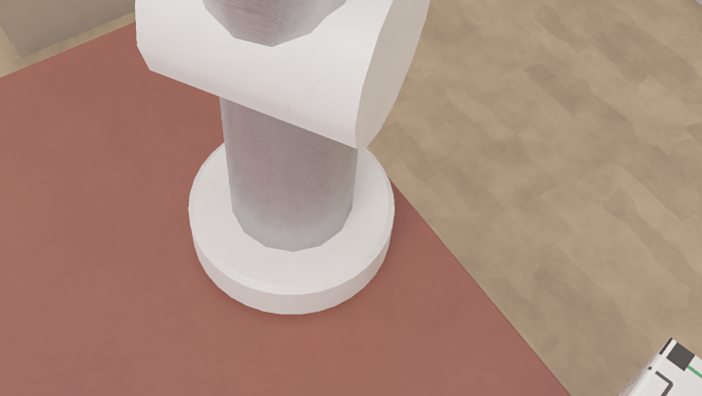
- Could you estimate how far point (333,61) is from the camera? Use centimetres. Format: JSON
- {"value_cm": 34.3}
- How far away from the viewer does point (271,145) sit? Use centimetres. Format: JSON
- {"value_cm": 42.1}
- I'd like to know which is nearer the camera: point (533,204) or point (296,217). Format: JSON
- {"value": "point (296,217)"}
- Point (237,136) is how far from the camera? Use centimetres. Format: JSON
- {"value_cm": 43.1}
